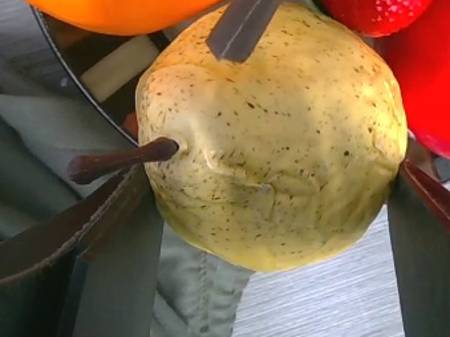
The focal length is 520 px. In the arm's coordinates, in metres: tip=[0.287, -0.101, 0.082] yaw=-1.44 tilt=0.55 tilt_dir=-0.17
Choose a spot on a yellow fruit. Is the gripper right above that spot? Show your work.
Yellow fruit: at (275, 138)
Where the gripper would land: (277, 171)
Gap right in the picture: about -0.006 m
Gap up in the picture: about 0.025 m
Picture right, in the arm's axes = (cos(yaw), sin(yaw)) = (cos(-1.44), sin(-1.44)) = (0.130, -0.991)
Picture up, in the arm's axes = (-sin(yaw), cos(yaw)) = (0.991, 0.130)
Move = gap right * picture right + gap up * picture up = -0.006 * (0.130, -0.991) + 0.025 * (0.991, 0.130) = (0.024, 0.009) m
New position = tip + move = (0.287, -0.101) + (0.024, 0.009) = (0.311, -0.092) m
Length of the move = sqrt(0.024^2 + 0.009^2) = 0.026 m
Lined up (within 0.02 m)? 0.026 >= 0.02, so no
